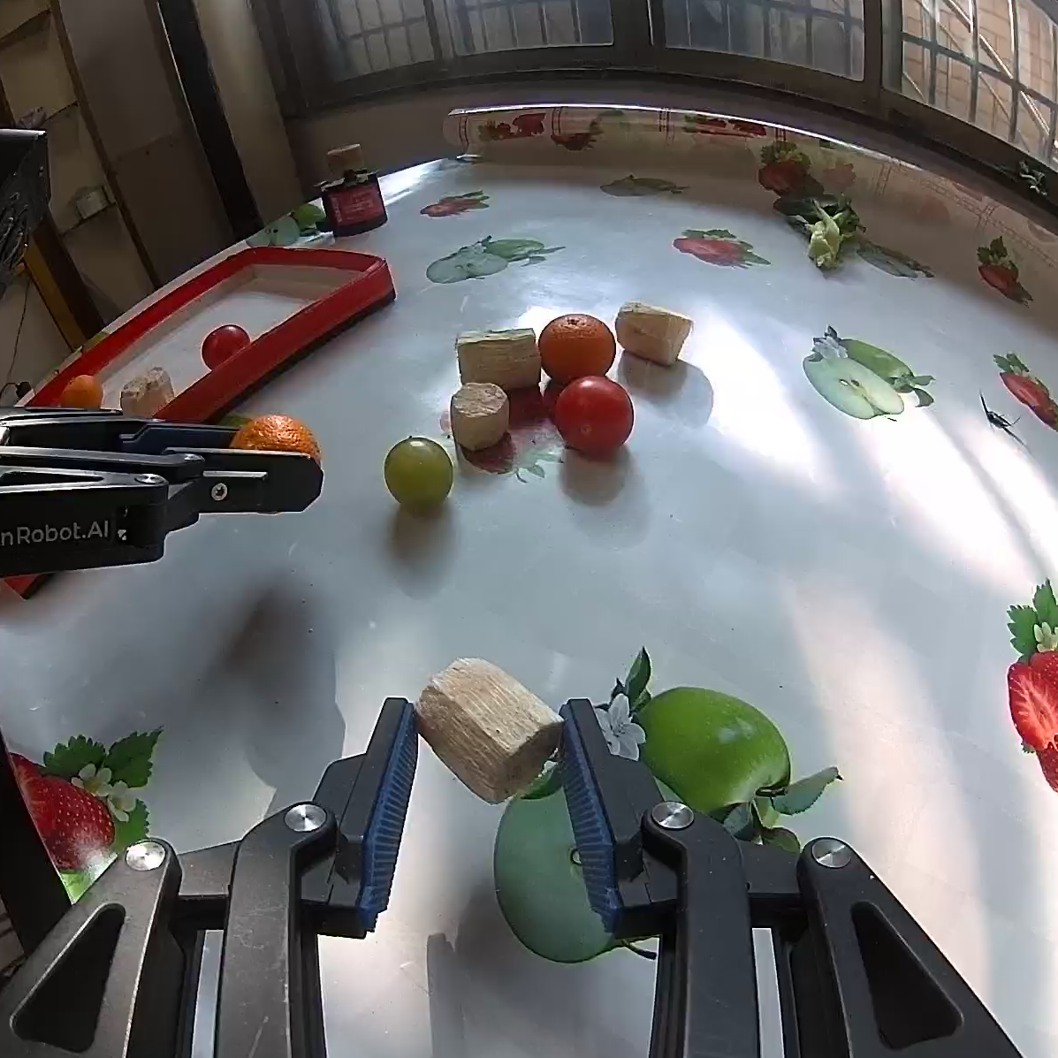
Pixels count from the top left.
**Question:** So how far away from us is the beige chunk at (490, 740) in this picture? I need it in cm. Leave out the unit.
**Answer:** 10.9

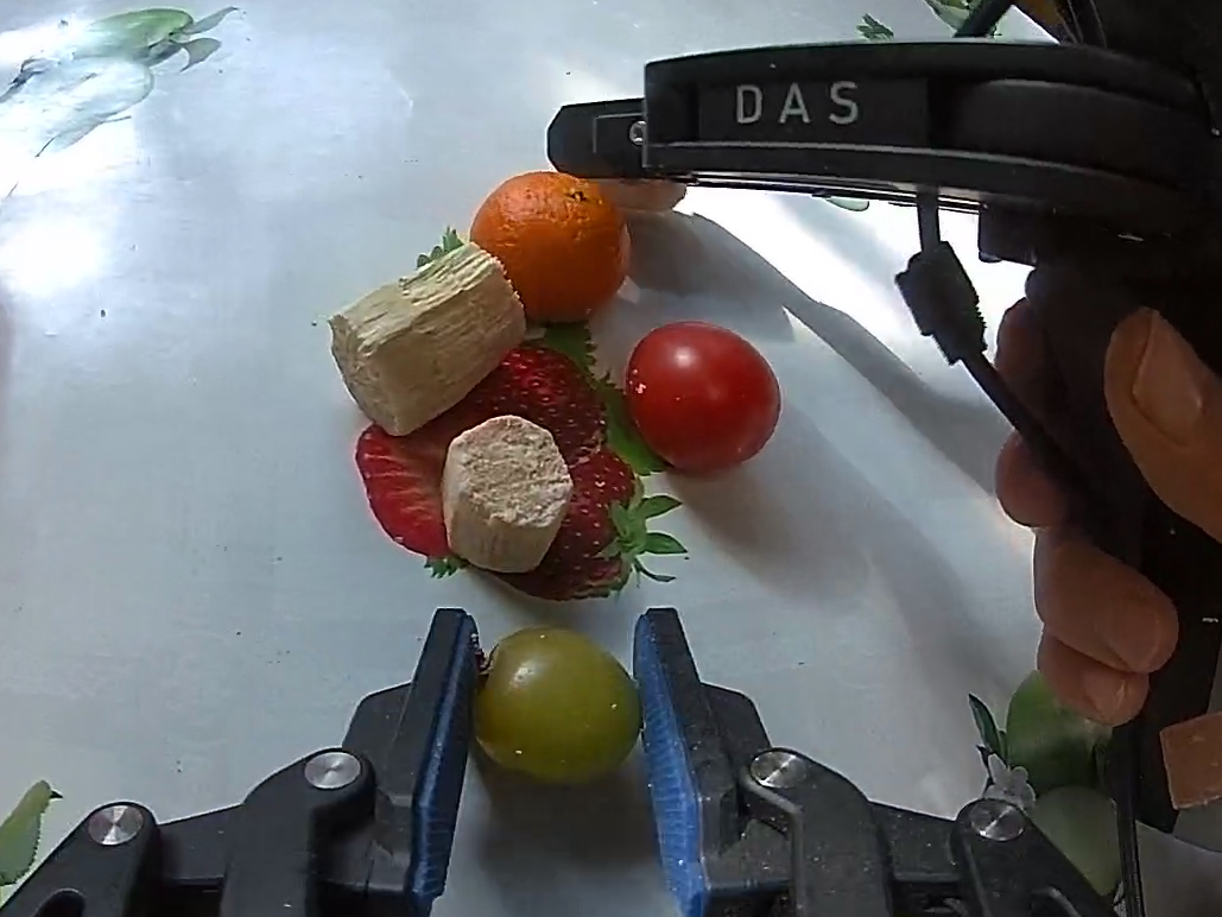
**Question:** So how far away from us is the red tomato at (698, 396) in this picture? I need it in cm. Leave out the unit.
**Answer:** 14.4

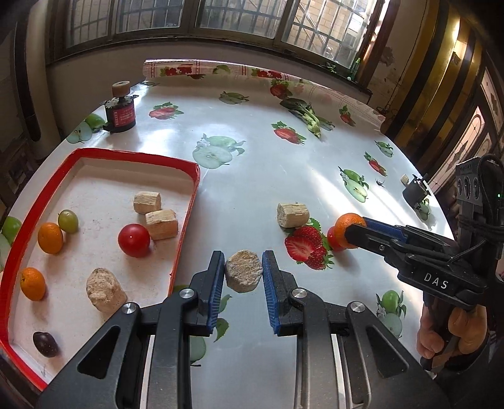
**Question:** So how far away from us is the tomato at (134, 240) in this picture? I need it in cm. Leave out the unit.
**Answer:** 15.4

